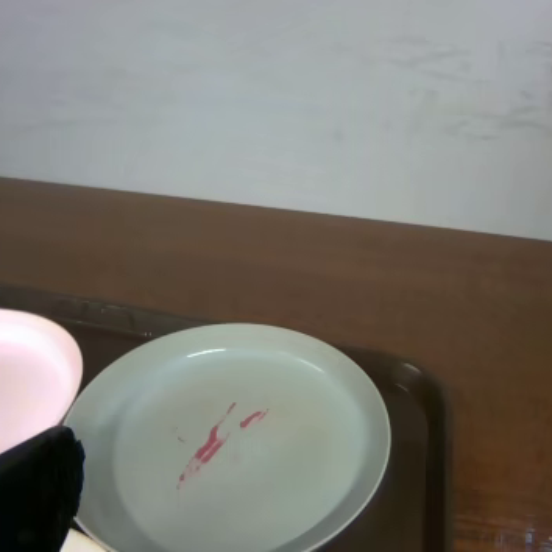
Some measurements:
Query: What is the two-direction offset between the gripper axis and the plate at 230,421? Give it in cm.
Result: left by 5.9, down by 15.0
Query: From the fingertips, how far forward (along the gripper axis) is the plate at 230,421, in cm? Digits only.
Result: 18.0
